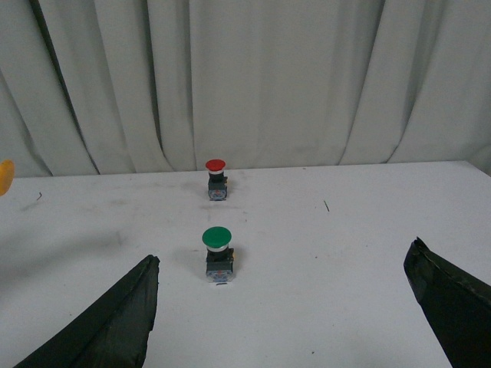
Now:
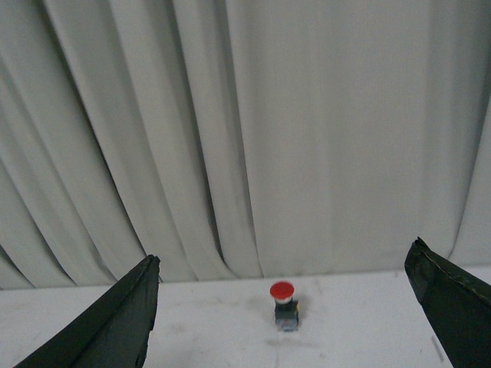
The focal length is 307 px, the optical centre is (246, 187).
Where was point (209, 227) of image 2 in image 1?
[151, 114]
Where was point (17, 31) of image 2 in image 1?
out of view
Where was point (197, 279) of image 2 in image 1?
[135, 170]
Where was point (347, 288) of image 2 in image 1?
[266, 176]
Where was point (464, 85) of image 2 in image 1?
[366, 5]
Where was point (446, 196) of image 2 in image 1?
[345, 99]
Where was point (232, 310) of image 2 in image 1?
[169, 190]
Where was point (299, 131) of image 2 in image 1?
[239, 26]
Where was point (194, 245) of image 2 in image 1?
[135, 132]
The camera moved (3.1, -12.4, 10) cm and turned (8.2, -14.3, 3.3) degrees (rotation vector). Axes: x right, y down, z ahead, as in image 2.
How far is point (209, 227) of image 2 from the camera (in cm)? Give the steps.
Match in image 1: (151, 114)
Lens distortion: small
Without the rotation = (151, 114) rotated by (-8.2, 14.3, -3.3) degrees = (229, 165)
Parallax in y = 165 − 227 = -62 px
Pixels from centre = 165 − 187 = -22 px
Depth = (focal length × move down − pixels from centre × move ahead) / parallax = (307 × (-12.4) − (-22) × 10) / (-62) = (-3806.8 − (-220)) / (-62) = -3586.8 / (-62) = 57.9 cm
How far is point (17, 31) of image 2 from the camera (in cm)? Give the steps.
Match in image 1: out of view, so can't triangulate
Depth ≈ 46.9 cm
